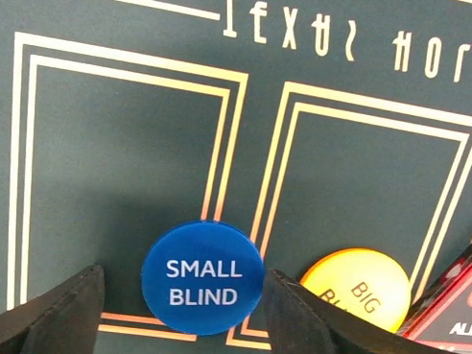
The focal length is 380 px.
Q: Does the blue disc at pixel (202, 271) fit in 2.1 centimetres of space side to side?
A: nope
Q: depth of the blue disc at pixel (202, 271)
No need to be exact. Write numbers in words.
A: fourteen centimetres
